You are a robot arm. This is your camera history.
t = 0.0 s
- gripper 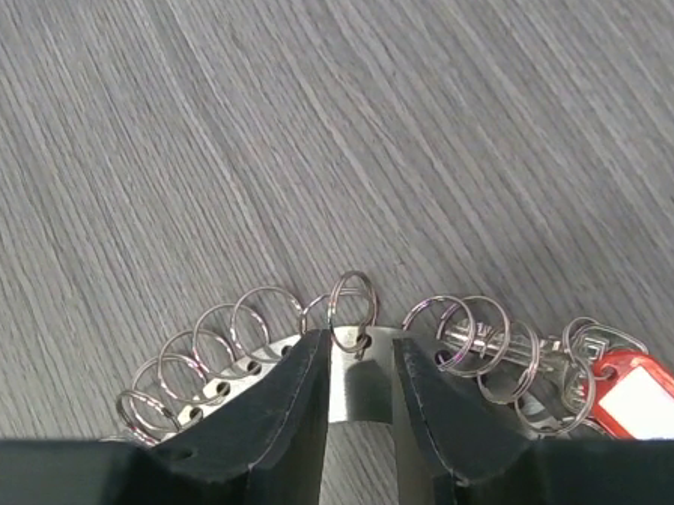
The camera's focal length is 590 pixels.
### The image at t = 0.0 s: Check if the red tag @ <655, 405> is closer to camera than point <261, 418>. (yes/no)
no

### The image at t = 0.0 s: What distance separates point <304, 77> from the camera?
190 mm

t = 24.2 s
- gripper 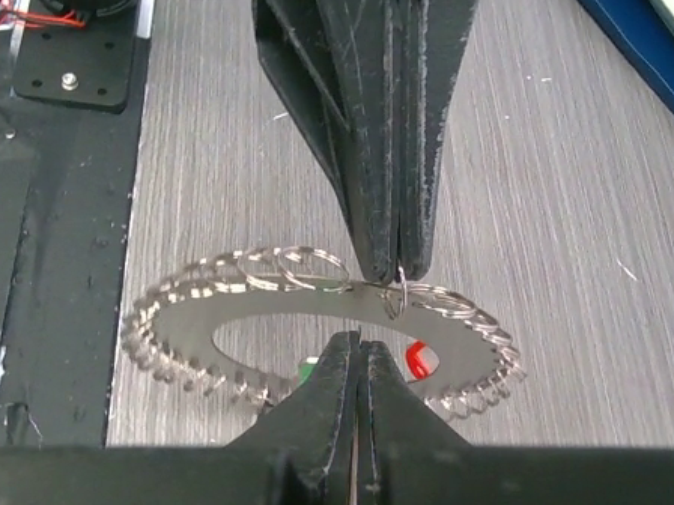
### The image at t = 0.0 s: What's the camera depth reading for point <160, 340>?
185 mm

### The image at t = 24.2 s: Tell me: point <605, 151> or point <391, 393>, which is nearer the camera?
point <391, 393>

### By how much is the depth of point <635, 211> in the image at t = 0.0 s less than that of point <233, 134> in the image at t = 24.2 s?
266 mm

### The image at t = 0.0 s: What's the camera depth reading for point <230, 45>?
198 mm

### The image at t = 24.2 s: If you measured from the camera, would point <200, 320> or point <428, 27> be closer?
point <428, 27>

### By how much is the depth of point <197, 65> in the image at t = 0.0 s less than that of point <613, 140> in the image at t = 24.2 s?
310 mm

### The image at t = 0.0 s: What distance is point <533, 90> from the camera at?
172 mm

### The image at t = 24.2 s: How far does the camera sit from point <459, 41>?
127 mm

